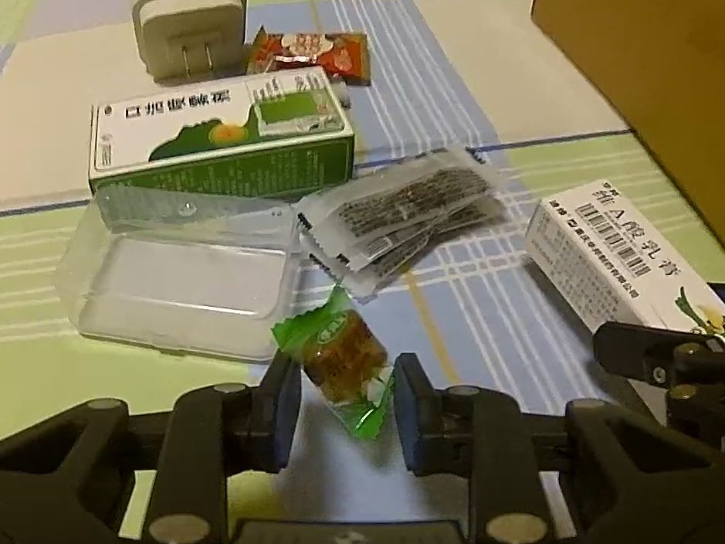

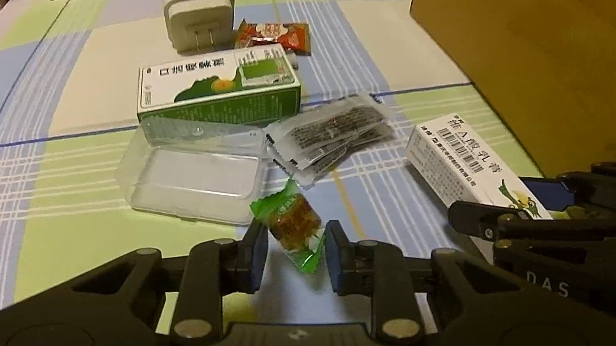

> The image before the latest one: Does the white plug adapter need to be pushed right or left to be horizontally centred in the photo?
right
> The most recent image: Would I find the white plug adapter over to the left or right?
left
